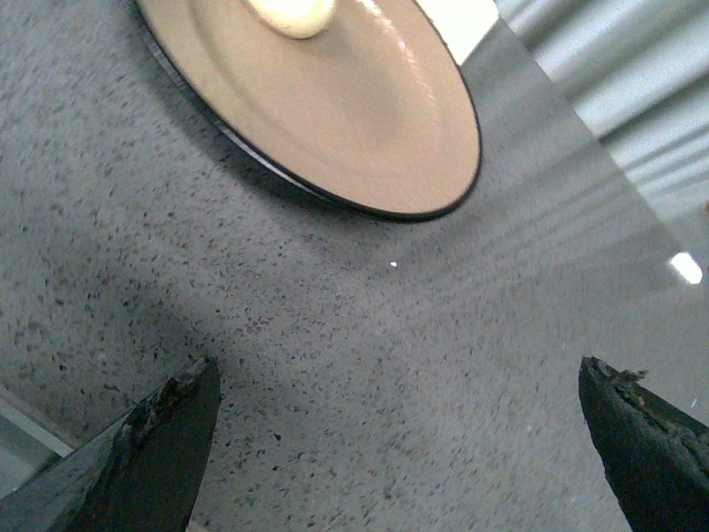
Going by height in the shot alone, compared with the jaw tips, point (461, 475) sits lower.
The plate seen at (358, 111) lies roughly 20 centimeters from the fingertips.
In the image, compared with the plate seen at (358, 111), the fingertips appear lower.
